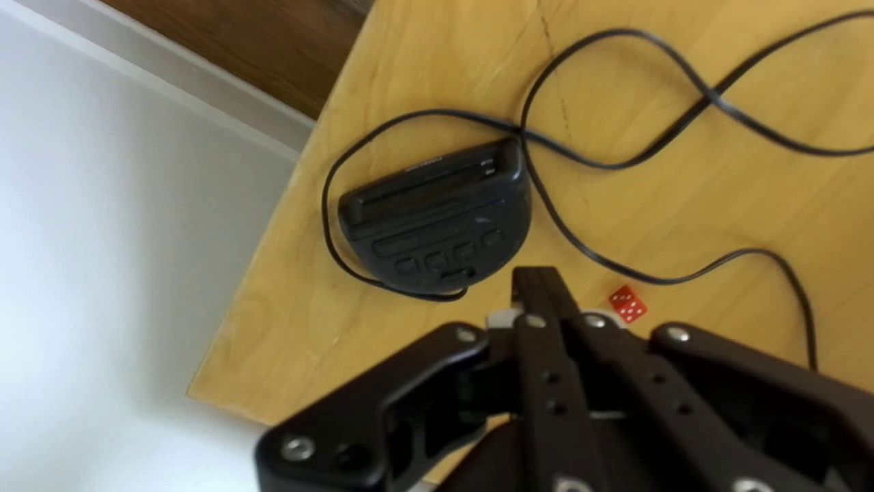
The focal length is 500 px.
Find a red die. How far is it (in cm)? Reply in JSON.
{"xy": [629, 306], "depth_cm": 31.0}
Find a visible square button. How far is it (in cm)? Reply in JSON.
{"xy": [435, 260], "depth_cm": 25.8}
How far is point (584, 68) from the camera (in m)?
0.252
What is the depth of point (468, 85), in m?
0.253
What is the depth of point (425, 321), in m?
0.323
